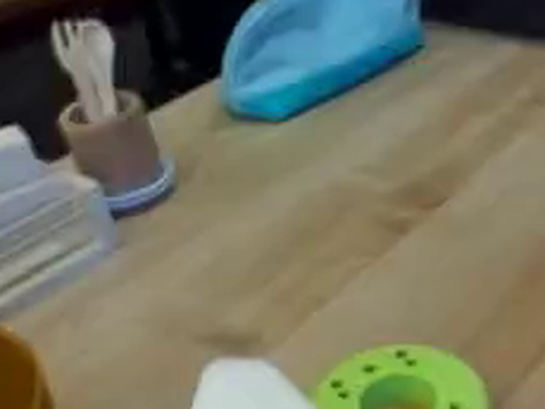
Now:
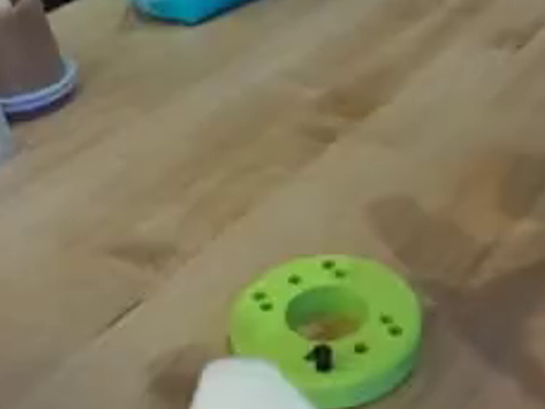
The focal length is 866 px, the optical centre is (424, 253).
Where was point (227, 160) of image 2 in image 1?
[308, 252]
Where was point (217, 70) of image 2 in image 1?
[300, 165]
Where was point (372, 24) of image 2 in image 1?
[444, 118]
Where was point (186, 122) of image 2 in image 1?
[272, 215]
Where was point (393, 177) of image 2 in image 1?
[463, 266]
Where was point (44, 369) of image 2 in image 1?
out of view
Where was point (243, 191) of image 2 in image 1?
[323, 281]
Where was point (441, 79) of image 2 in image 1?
[509, 170]
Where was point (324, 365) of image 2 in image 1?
out of view
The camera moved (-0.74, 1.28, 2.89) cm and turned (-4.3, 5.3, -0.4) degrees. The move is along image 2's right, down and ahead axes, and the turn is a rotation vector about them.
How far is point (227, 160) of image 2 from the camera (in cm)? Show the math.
Match in image 1: (308, 252)
Lens distortion: small
With the camera's turn undone = (308, 252) rotated by (4.3, -5.3, 0.4) degrees = (225, 185)
Parallax in y = 185 − 160 = 25 px
Pixels from centre = 185 − 253 = -68 px
Depth = (focal length × move down − pixels from centre × move ahead) ÷ parallax = (866 × 1.28 − (-68) × 2.89) ÷ 25 = (1108.48 − (-196.52)) ÷ 25 = 1305 ÷ 25 = 52.2 cm
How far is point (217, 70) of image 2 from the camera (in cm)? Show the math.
Match in image 1: (300, 165)
Lens distortion: small
With the camera's turn undone = (300, 165) rotated by (4.3, -5.3, 0.4) degrees = (216, 95)
Parallax in y = 95 − 70 = 25 px
Pixels from centre = 95 − 253 = -158 px
Depth = (focal length × move down − pixels from centre × move ahead) ÷ parallax = (866 × 1.28 − (-158) × 2.89) ÷ 25 = (1108.48 − (-456.62)) ÷ 25 = 1565.1 ÷ 25 = 62.6 cm
